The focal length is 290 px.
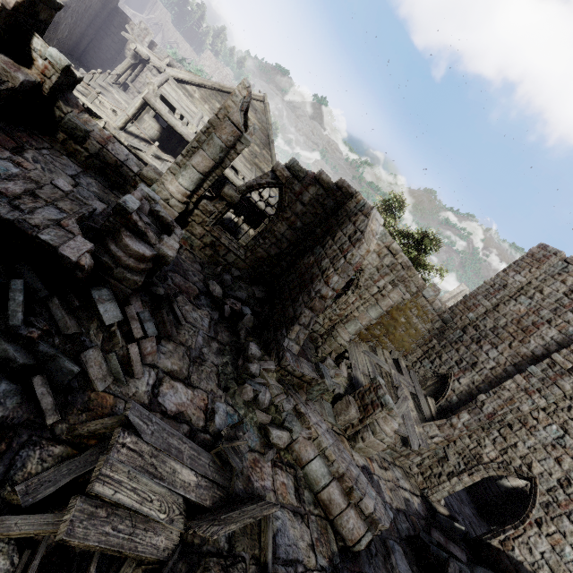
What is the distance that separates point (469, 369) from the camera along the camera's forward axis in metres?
14.3

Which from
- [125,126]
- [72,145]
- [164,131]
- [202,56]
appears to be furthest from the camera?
[202,56]

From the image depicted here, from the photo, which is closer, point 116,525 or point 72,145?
point 116,525

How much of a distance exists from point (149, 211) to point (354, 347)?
1199 centimetres

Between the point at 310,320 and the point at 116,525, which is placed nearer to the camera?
the point at 116,525

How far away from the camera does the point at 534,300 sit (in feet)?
46.2

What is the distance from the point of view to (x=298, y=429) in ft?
25.3

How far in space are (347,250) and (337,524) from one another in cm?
745

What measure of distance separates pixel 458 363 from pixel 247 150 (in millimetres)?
16938

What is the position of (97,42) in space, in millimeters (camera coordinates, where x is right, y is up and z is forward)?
(-16802, 21648, 25422)

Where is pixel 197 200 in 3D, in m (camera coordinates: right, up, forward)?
(-3.16, 3.07, 10.16)

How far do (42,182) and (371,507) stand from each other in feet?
31.4

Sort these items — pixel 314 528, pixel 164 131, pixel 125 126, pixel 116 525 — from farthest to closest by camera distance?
pixel 164 131, pixel 125 126, pixel 314 528, pixel 116 525

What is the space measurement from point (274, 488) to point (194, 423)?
2.38 meters

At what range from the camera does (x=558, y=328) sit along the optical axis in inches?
503

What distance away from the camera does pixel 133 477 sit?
3598 millimetres

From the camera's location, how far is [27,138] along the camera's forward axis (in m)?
7.77

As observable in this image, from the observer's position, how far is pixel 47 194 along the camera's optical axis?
15.8 ft

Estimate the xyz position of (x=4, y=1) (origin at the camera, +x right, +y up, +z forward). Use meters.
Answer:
(-6.47, 6.53, 6.56)

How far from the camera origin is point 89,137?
8906mm

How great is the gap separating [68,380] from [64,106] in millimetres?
8578

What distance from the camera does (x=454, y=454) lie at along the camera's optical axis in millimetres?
12680

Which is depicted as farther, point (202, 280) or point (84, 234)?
point (202, 280)
